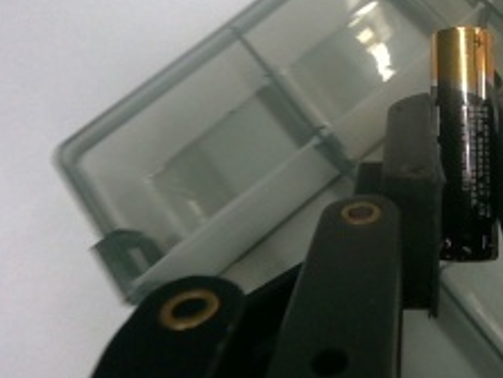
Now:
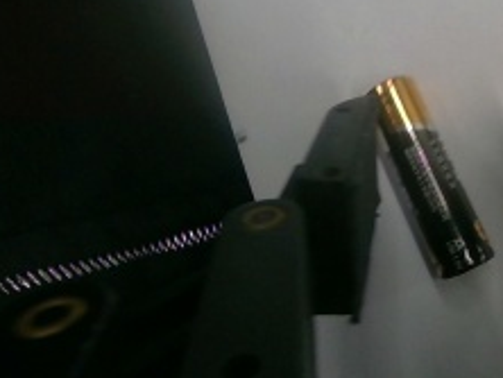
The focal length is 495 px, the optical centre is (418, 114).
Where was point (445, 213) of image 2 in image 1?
moved
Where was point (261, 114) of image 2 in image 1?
out of view
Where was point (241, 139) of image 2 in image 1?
out of view
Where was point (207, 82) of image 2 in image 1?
out of view
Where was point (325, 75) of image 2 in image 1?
out of view
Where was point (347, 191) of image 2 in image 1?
on the gripper
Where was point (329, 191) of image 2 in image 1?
on the gripper
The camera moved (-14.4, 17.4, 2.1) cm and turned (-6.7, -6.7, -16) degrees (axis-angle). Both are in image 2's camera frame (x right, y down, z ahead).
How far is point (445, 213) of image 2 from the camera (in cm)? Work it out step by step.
Same point in image 1: it moved, so can't triangulate
Depth by eye ≈ 11.7 cm
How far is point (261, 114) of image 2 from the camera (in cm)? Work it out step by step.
Same point in image 1: out of view, so can't triangulate
Depth by eye ≈ 13.8 cm
